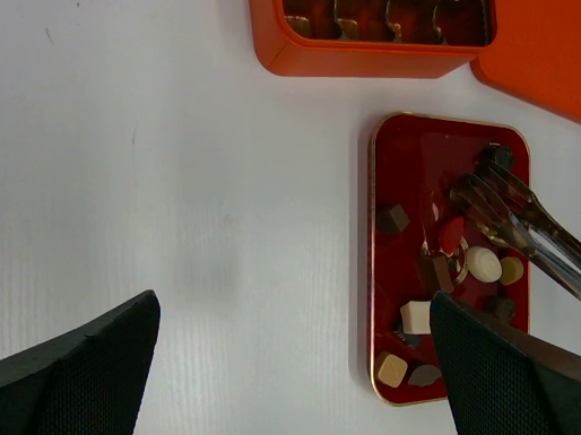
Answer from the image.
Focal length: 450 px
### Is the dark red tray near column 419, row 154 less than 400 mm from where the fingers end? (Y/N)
Y

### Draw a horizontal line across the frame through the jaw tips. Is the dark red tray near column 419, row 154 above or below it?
above

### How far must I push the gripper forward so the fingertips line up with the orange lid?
352 mm

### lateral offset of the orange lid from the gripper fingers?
right by 259 mm

